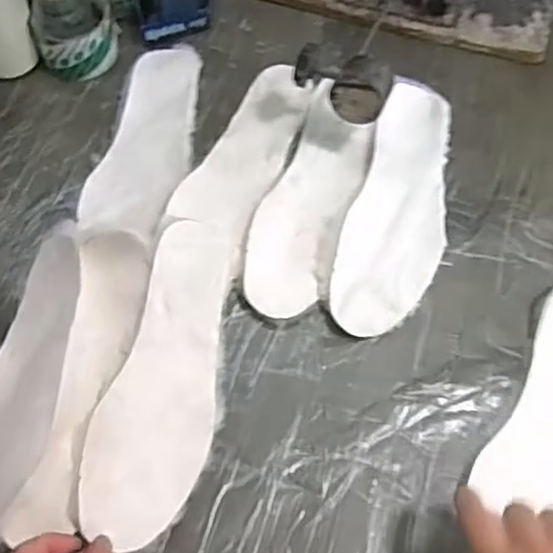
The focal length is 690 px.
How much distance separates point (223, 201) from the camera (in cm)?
62.8

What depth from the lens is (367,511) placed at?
0.54m

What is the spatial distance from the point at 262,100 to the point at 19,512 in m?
0.43

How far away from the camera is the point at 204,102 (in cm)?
70.9

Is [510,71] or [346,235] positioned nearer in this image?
[346,235]

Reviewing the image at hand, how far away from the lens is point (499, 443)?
0.55m

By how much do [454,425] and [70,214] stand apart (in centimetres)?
39.0

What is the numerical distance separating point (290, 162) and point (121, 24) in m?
0.26

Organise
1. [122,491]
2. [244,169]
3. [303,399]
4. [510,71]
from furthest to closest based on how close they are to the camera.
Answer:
1. [510,71]
2. [244,169]
3. [303,399]
4. [122,491]

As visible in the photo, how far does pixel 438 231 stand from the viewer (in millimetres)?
631

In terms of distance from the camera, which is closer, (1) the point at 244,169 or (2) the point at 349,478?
(2) the point at 349,478

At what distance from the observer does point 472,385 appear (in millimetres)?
588

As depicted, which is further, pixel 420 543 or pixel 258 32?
pixel 258 32

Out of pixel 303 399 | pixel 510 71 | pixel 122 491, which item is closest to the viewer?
pixel 122 491

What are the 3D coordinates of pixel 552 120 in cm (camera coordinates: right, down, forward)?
(28.1, -16.0, 71.1)

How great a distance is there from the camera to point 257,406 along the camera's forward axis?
578mm

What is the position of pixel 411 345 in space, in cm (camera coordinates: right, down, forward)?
(11.6, 5.9, 60.3)

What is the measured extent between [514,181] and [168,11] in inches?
15.53

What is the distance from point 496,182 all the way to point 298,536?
0.38 meters

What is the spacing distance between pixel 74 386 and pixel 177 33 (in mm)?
403

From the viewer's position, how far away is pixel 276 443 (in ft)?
1.86

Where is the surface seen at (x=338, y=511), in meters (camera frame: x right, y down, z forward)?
(0.047, 0.181, 0.543)

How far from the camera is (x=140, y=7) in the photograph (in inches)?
28.91
